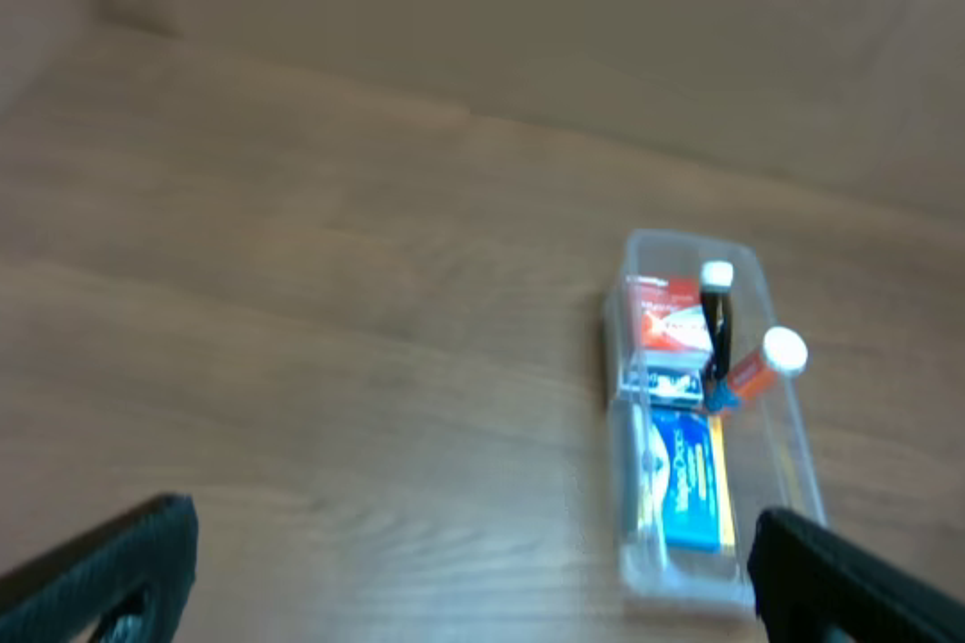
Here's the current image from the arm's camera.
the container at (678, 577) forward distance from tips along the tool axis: 216mm
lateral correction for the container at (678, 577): right
